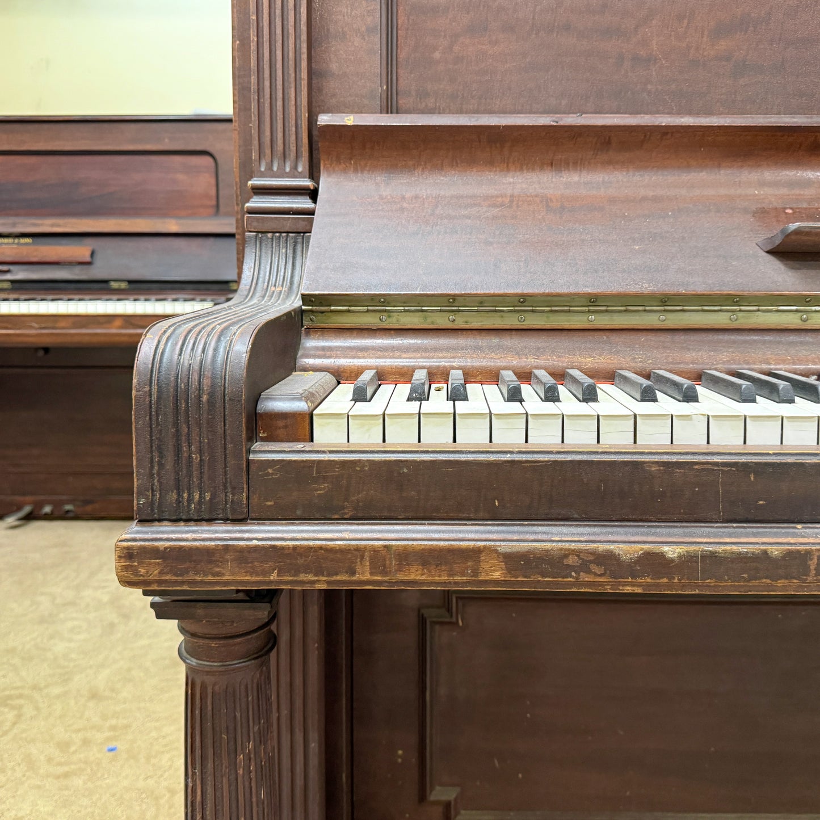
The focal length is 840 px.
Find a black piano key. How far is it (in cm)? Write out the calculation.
Pixel: (728, 386)
Edges: (700, 375), (756, 397)
Span in pixels = sqrt((756 - 700)^2 + (397 - 375)^2) = 60 px
Real span ≈ 4.4 cm
Distance = focal length * real span / span in pixels = 840 * 4.4 / 60 = 61.6 cm
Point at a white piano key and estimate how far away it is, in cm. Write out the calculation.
Pixel: (753, 418)
Edges: (698, 387), (781, 436)
Span in pixels = sqrt((781 - 698)^2 + (436 - 387)^2) = 96 px
Real span ≈ 6.3 cm
Distance = focal length * real span / span in pixels = 840 * 6.3 / 96 = 55.1 cm
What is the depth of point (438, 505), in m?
0.547
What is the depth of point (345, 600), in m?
0.855
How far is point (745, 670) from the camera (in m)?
0.846
